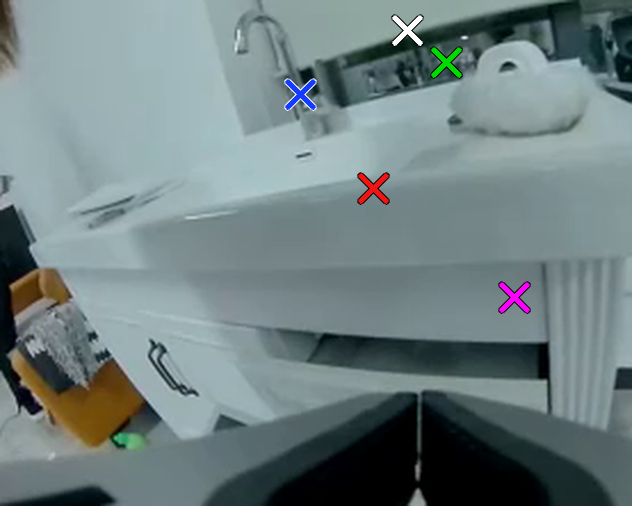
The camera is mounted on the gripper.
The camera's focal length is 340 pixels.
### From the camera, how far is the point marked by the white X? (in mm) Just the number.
670

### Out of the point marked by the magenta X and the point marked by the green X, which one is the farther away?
point marked by the green X

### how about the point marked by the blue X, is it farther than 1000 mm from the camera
No.

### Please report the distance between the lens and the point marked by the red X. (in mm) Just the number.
161

